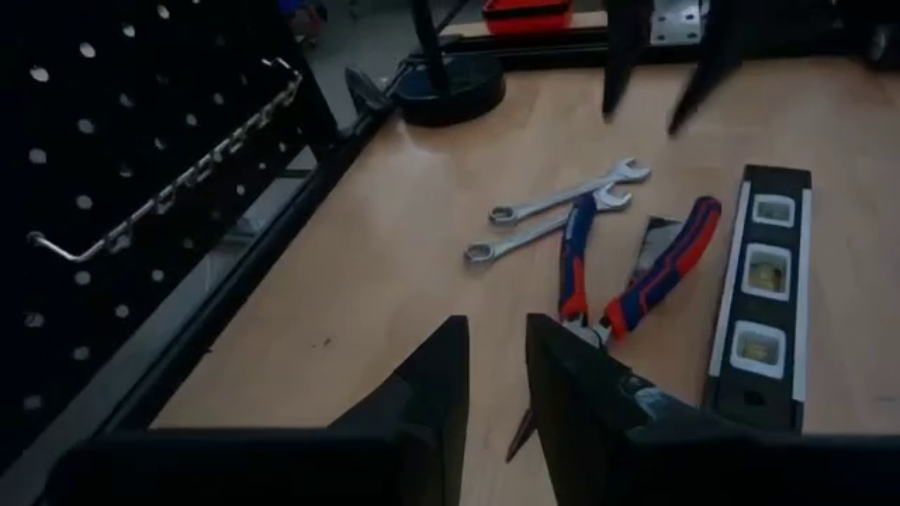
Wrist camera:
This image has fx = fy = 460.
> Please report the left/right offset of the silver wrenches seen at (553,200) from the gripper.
0.070 m to the right or so.
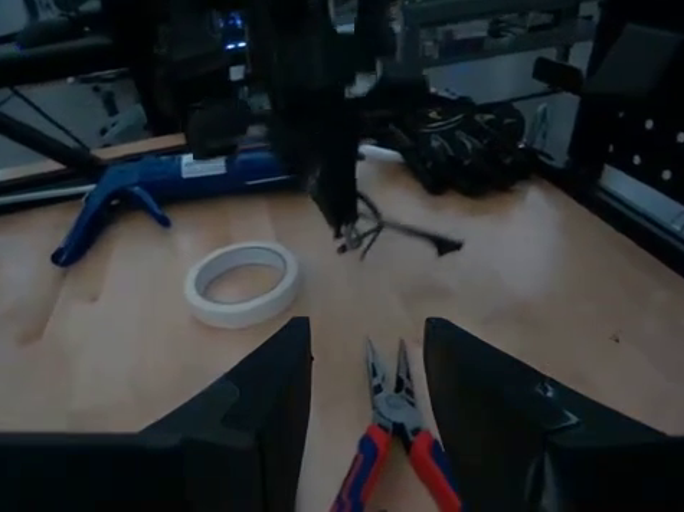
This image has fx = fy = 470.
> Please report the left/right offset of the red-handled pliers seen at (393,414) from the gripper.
0.031 m to the right or so.
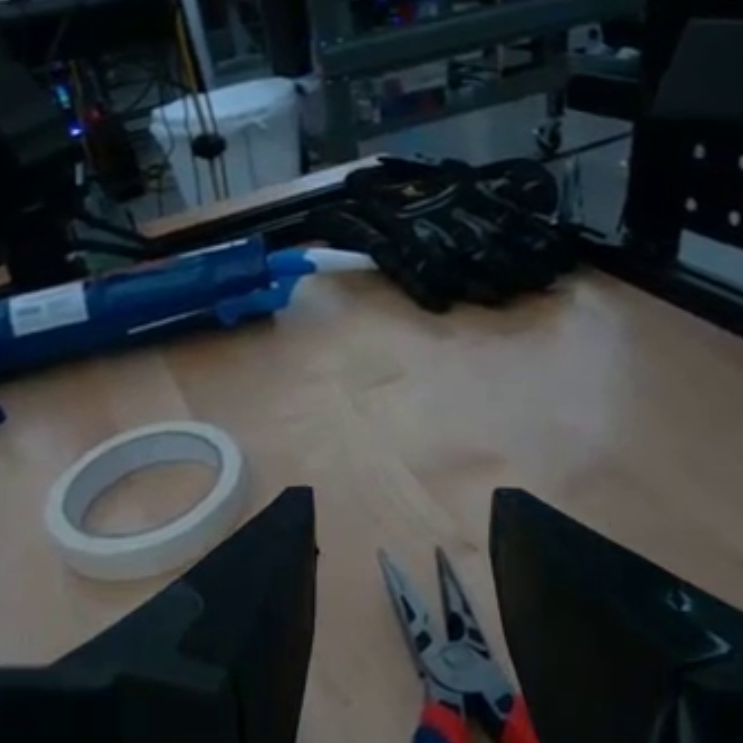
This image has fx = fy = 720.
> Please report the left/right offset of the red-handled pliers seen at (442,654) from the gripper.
0.029 m to the right or so.
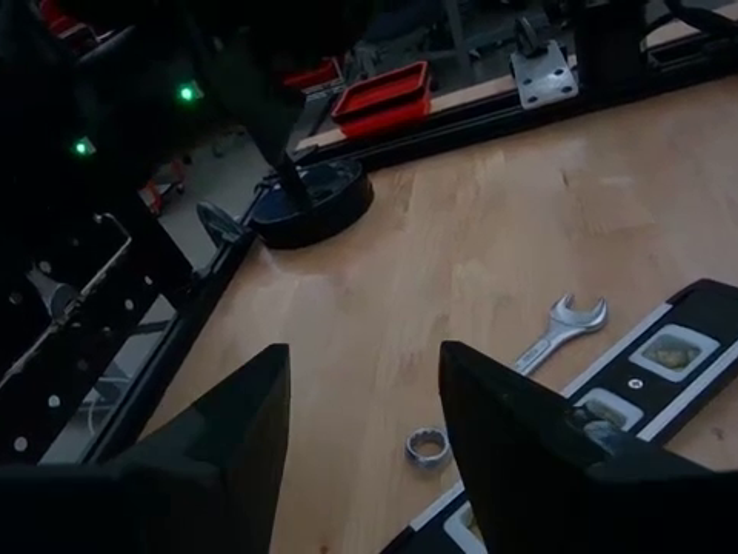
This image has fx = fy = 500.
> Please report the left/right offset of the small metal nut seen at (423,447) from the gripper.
0.042 m to the right or so.
